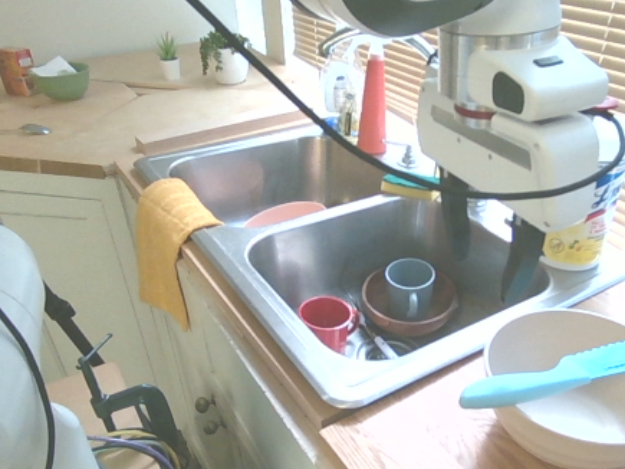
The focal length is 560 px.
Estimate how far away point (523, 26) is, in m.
0.374
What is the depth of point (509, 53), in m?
0.381
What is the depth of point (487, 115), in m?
0.422
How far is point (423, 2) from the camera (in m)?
0.327
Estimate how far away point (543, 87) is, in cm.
35.8
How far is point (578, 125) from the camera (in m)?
0.375
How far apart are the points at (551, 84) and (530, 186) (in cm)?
7.2
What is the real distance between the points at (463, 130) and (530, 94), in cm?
11.3
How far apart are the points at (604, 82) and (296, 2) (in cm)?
23.4
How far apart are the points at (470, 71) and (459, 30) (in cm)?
3.0
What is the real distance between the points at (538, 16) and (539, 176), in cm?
10.4
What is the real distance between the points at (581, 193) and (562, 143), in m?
0.042
